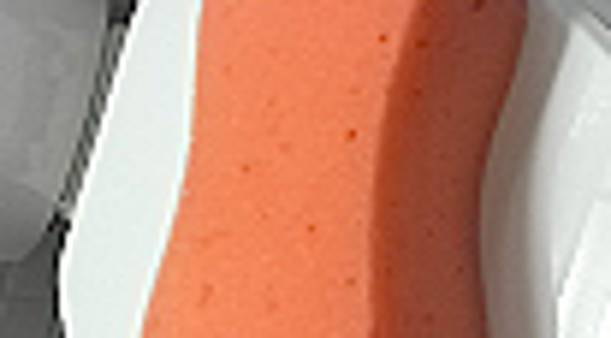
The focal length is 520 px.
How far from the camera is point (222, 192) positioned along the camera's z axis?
0.187 metres

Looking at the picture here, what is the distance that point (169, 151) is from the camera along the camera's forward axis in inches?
14.39

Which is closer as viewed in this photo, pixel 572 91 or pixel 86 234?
pixel 572 91

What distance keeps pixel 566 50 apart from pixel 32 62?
0.499 m

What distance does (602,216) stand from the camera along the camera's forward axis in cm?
15.1

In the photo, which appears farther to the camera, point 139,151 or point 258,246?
point 139,151

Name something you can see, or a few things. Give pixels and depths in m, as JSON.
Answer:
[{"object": "sponge", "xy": [329, 180], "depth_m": 0.152}]

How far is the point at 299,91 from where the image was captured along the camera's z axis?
16.9 cm

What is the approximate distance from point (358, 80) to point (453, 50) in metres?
0.032

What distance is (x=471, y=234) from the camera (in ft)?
0.560

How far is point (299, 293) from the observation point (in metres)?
0.151

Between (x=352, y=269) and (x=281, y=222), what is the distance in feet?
0.108

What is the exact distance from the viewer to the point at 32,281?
75.2cm

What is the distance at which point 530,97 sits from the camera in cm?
17.6

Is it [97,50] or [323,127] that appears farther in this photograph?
[97,50]

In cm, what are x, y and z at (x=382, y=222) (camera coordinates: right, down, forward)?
(2.2, 1.5, 14.2)

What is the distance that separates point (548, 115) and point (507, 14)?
3.7cm

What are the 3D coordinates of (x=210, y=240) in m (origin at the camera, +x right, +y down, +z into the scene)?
(-0.033, 0.025, 0.187)
